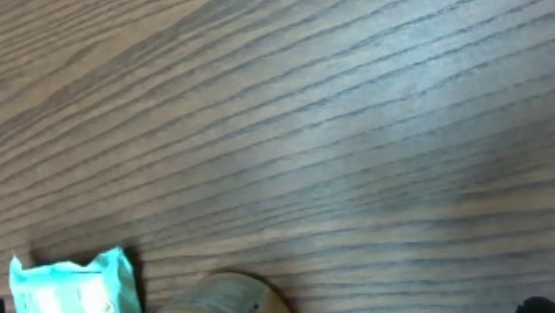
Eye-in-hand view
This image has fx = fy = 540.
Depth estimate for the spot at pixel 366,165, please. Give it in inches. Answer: Looks like 9.7 in.
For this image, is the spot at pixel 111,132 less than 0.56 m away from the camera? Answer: Yes.
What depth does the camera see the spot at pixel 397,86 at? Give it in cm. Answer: Looks like 23.9 cm.
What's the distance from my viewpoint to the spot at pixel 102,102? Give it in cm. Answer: Its depth is about 28.7 cm.
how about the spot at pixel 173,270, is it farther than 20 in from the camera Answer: No.
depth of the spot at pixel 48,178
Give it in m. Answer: 0.305 m.
